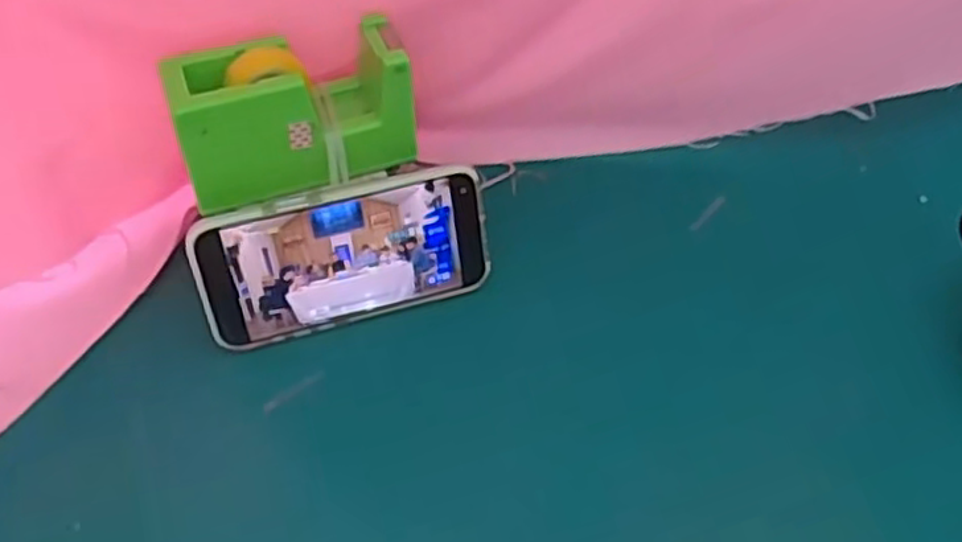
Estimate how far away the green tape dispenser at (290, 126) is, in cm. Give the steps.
Edge pixels: (176, 136), (412, 77)
Real size across the view ≈ 13.4 cm
Apparent size = sqrt((412 - 176)^2 + (136 - 77)^2) = 243 px
Focal length ≈ 830 px
Distance = focal length * real size / apparent size = 830 * 13.4 / 243 = 45.8 cm
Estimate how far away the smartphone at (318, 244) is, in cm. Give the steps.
Edge pixels: (197, 292), (485, 220)
Real size across the view ≈ 16.5 cm
Apparent size = sqrt((485 - 197)^2 + (292 - 220)^2) = 297 px
Distance = focal length * real size / apparent size = 830 * 16.5 / 297 = 46.1 cm
